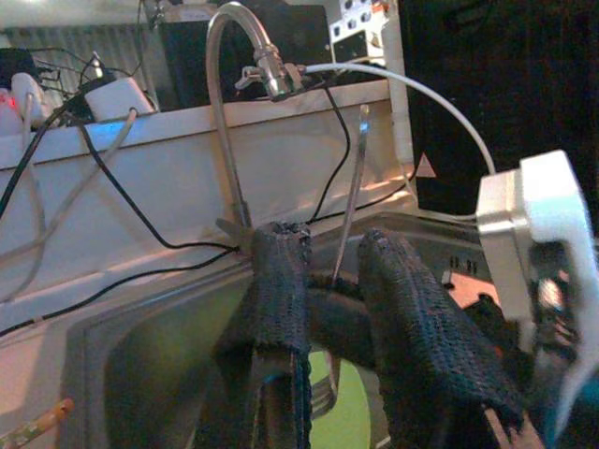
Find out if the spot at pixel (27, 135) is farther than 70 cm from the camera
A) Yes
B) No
B
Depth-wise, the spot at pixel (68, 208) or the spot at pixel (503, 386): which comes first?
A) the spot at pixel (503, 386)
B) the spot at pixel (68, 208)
A
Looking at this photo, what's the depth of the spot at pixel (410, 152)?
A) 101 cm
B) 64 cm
B
